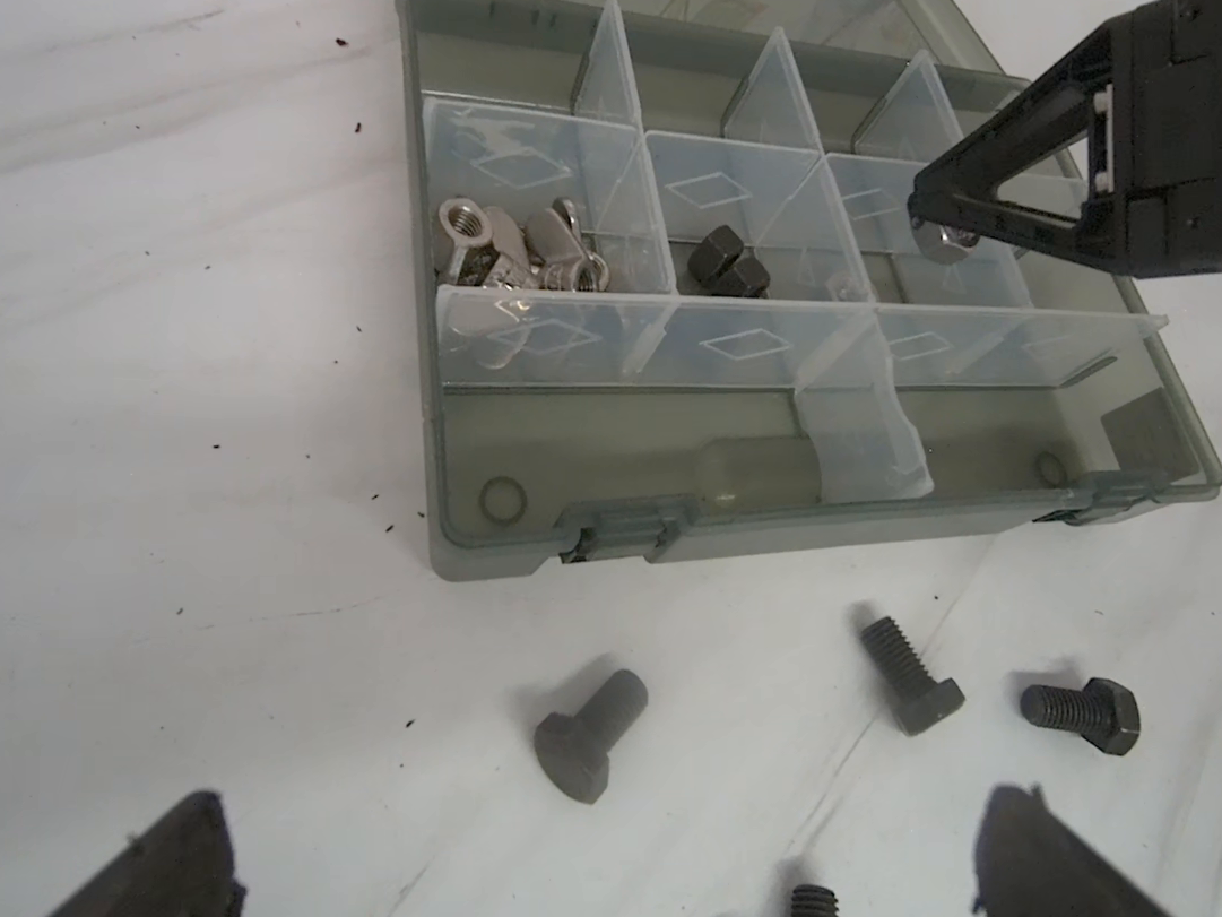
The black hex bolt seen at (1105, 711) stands 2.1 cm high.
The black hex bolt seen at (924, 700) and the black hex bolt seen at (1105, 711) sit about 7.7 cm from each other.
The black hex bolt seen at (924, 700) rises 2.1 cm from the tabletop.
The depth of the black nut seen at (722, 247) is 29.8 cm.
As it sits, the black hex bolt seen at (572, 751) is 2.1 cm tall.
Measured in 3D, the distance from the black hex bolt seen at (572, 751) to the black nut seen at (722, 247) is 18.0 cm.
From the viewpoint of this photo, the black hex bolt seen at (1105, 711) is 26.8 cm away.
